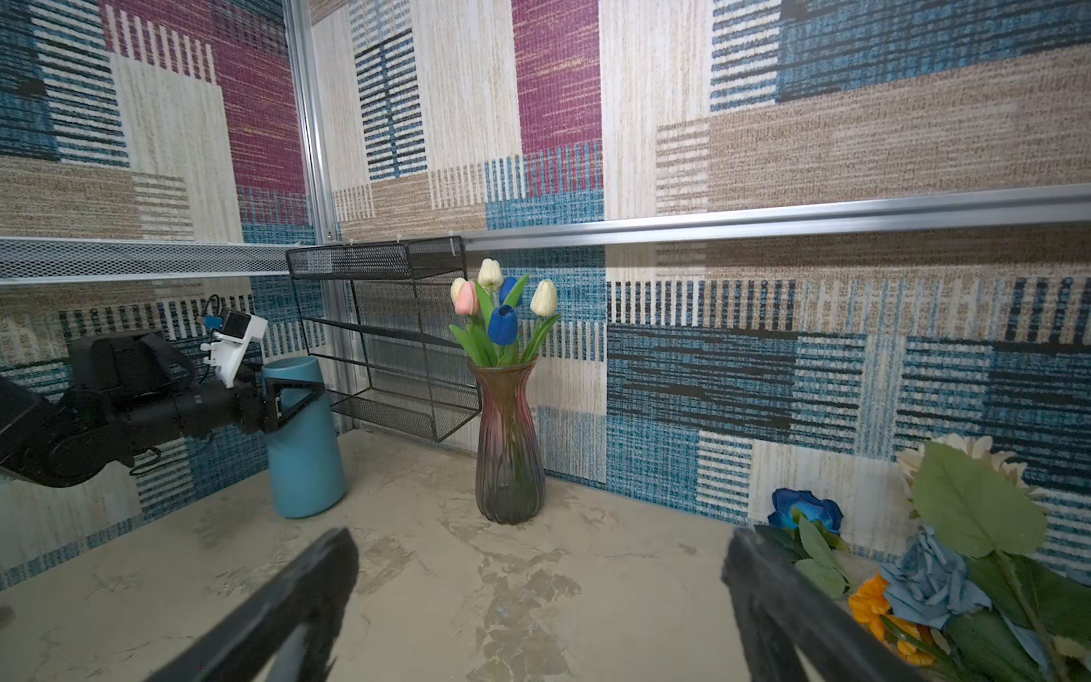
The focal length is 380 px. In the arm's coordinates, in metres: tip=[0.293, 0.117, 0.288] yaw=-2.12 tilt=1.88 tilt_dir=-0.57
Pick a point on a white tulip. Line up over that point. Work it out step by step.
White tulip: at (543, 304)
Spot straight below the gripper: below the image
Offset right in the image ≈ 0.013 m
Offset up in the image ≈ 0.406 m
Image right, in the arm's axes = (cos(yaw), sin(yaw)) = (cos(-2.12), sin(-2.12)) = (-0.522, -0.853)
Image up, in the arm's axes = (-sin(yaw), cos(yaw)) = (0.853, -0.522)
Move = offset right × image right + offset up × image up = 0.013 × (-0.522, -0.853) + 0.406 × (0.853, -0.522) = (0.340, -0.223) m
New position = tip + move = (0.293, 0.117) + (0.340, -0.223) = (0.633, -0.106) m
Distance to move = √(0.340² + (-0.223)²) = 0.407 m
Lined up before moving (within 0.02 m)? 0.407 ≥ 0.02, so no
